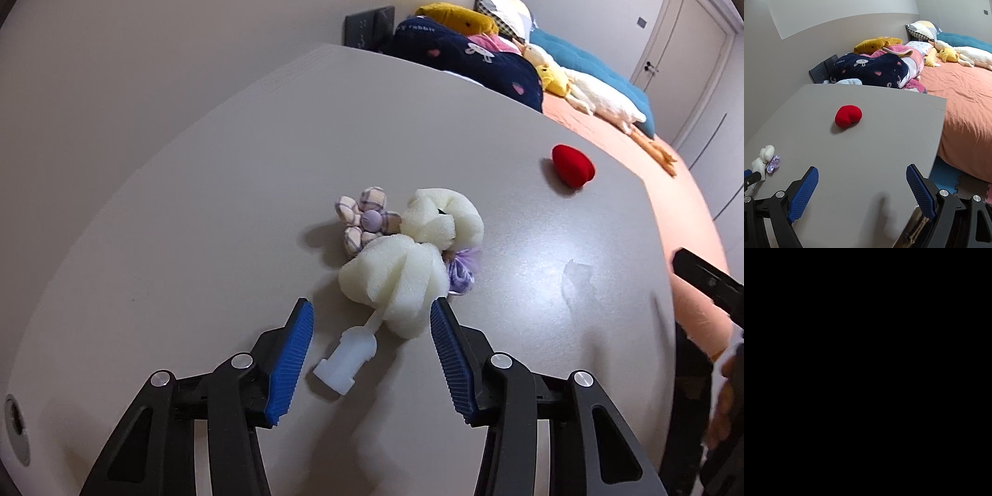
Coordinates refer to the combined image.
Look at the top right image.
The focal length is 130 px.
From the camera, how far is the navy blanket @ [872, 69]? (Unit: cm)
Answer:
38.6 centimetres
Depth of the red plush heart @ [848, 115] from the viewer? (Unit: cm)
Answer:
21.5 centimetres
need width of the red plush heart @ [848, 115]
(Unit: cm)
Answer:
5.0 centimetres
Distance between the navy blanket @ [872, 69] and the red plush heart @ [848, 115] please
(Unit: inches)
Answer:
10.0 inches
